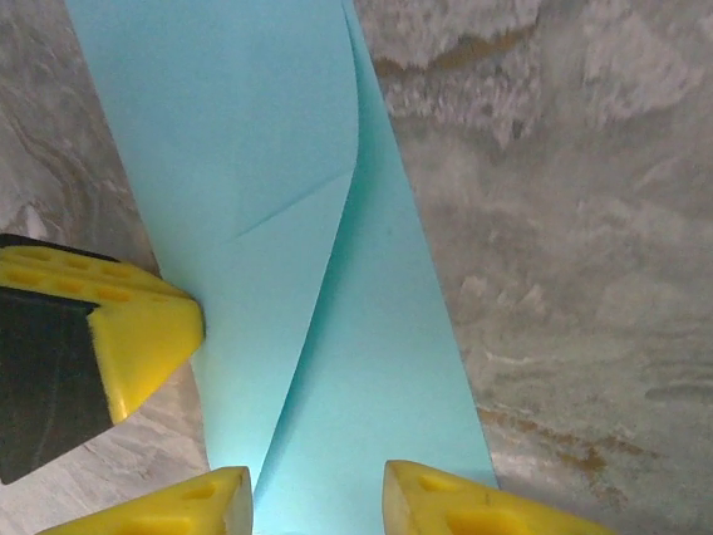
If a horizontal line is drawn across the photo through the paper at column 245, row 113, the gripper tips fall below it.
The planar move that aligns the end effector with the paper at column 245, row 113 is 0.7 inches to the left and 2.4 inches up.
